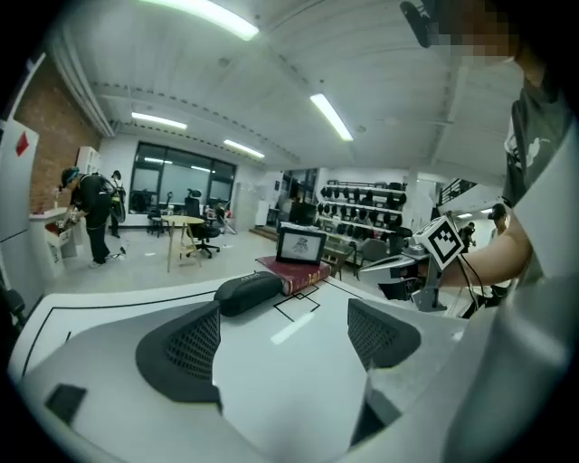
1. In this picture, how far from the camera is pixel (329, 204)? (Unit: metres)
3.27 meters.
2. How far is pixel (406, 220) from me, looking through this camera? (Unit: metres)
2.54 meters.
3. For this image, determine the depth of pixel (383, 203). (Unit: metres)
2.50 meters.
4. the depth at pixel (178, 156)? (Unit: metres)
3.31 meters.
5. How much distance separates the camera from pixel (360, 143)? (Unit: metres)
2.41 meters.
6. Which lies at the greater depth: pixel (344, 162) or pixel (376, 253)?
Pixel (344, 162).
